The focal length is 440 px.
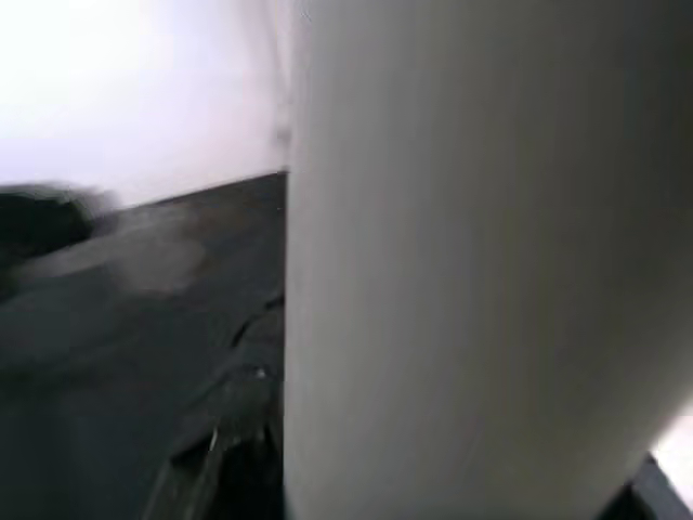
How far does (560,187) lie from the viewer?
0.136 ft

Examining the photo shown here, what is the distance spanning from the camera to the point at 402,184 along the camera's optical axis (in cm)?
4.4

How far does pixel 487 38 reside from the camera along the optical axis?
0.040 m

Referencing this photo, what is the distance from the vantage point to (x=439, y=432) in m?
0.056

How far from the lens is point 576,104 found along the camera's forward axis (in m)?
0.040

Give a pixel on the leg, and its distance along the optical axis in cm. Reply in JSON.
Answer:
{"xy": [466, 260], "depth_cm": 4.6}

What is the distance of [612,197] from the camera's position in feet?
0.134

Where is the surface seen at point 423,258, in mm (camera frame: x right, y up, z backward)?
(8, 0, -46)

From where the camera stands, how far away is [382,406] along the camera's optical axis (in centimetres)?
5.5

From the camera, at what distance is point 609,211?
0.041 m

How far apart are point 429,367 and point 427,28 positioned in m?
0.037

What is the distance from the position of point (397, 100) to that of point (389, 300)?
0.021 meters

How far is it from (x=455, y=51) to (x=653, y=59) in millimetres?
17

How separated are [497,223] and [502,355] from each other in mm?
16

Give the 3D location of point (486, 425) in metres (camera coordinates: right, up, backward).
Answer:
(0.018, -0.022, -0.055)
